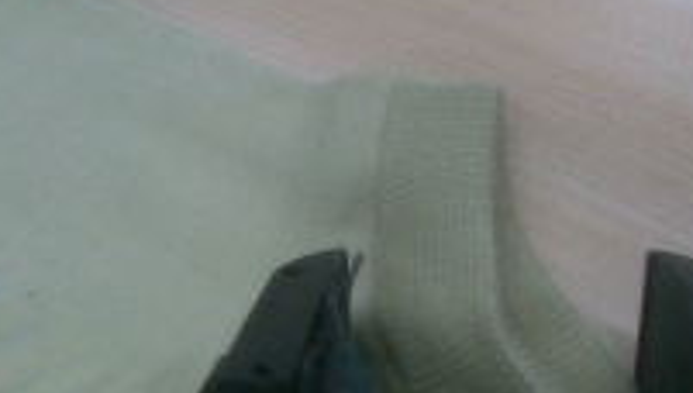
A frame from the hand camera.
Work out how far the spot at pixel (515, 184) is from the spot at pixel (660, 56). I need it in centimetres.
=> 4.1 cm.
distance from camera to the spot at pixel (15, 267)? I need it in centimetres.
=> 13.2 cm.
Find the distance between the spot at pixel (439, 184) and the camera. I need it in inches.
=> 4.6 in.
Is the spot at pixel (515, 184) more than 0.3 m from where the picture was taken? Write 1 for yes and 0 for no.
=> 0
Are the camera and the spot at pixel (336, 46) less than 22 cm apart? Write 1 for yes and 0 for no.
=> 1
